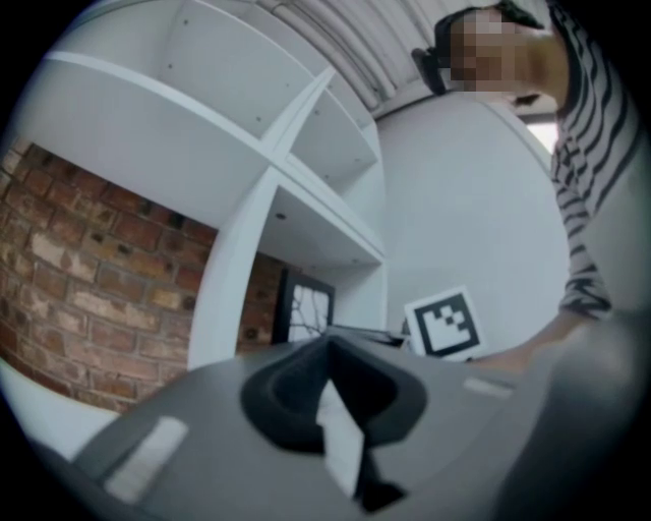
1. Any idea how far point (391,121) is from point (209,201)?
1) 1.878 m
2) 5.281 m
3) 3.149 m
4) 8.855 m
1) 1.878 m
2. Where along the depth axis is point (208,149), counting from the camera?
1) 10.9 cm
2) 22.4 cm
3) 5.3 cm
1) 10.9 cm
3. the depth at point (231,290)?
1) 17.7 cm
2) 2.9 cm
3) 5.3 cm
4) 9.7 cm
4) 9.7 cm
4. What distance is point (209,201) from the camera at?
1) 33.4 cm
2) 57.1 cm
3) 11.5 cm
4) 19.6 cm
4) 19.6 cm
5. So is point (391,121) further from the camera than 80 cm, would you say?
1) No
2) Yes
2) Yes
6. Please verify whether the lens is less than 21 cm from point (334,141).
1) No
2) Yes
1) No
